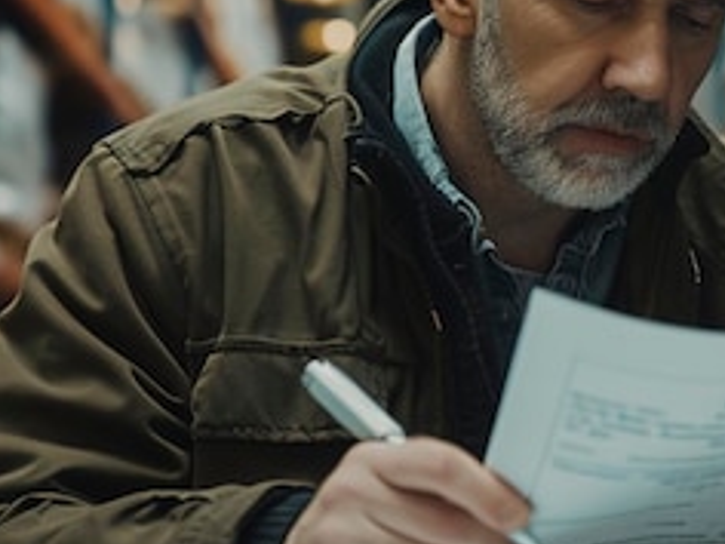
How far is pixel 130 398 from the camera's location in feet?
7.67

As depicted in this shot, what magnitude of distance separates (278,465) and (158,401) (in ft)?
0.51

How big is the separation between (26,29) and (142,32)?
2.15m

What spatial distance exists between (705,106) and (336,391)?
10.9m

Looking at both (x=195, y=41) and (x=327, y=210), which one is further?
(x=195, y=41)

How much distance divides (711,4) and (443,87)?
1.30ft

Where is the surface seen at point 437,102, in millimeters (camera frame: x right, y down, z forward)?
(99, -223, 2815)

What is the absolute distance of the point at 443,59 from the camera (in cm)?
284

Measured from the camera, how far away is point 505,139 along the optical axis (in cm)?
263

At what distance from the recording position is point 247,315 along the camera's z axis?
7.92ft

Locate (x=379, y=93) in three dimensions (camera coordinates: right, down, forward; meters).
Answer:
(0.02, -0.22, 2.67)

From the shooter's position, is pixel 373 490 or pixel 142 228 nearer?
pixel 373 490

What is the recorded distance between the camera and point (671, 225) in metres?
2.74

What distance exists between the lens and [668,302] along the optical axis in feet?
8.85

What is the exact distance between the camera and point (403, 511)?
1.74m

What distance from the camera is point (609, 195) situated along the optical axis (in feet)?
8.49

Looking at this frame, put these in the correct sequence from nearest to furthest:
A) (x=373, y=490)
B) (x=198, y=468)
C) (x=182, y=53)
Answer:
(x=373, y=490) → (x=198, y=468) → (x=182, y=53)

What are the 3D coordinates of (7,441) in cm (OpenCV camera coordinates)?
(-37, 17, 228)

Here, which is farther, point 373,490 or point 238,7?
point 238,7

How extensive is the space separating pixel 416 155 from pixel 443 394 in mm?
316

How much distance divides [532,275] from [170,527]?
804 millimetres

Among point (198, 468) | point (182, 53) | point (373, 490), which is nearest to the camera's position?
point (373, 490)

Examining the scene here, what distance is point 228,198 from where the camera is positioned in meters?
2.50
